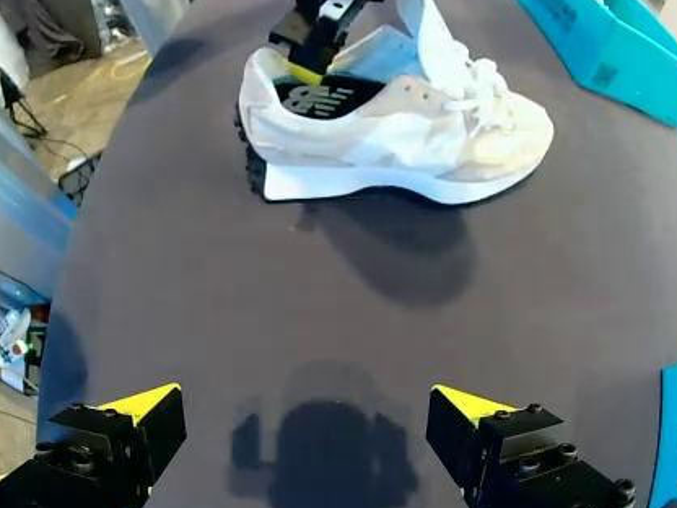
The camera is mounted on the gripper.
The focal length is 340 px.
Distance of the spot at (215,409) relative to the sneaker seen at (415,135)?
0.254 m
If I drew a straight line from the spot at (406,481) to the spot at (290,64), how long would it be?
0.311 m
how much deeper in the frame is the spot at (75,148) than the sneaker seen at (415,135)
1.109 m
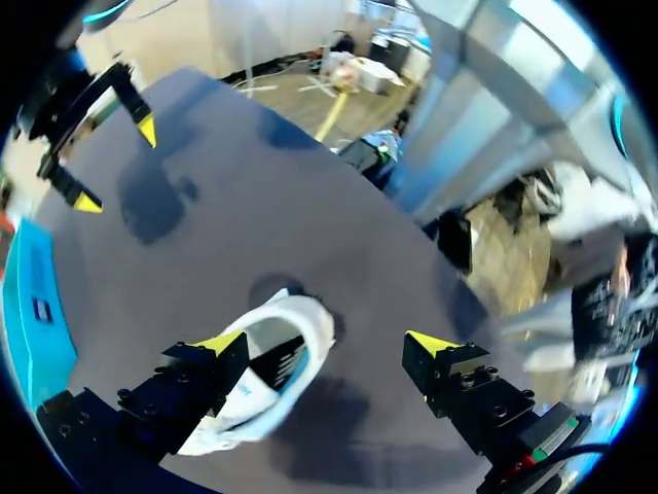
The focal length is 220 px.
Distance of the shoe seen at (269,374) relative to the spot at (409,325)?
0.201 m
If I drew a straight line from the spot at (463,125) to the spot at (426,281), how long would it be?
0.366 m
how much deeper in the frame is the spot at (317,112) than the shoe seen at (269,374)
1.260 m
